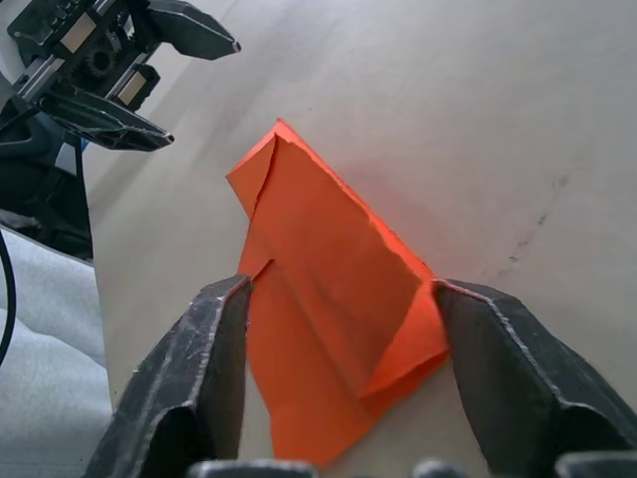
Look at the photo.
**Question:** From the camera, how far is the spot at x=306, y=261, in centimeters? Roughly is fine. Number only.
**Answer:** 13

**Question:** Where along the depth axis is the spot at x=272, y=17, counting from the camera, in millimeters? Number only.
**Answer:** 263

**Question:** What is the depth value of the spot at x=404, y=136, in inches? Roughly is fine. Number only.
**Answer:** 6

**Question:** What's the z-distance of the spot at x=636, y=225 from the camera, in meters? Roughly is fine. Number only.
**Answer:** 0.09

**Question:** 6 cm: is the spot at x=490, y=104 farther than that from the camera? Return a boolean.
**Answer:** true

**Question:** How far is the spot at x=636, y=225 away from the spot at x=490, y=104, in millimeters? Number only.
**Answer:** 56

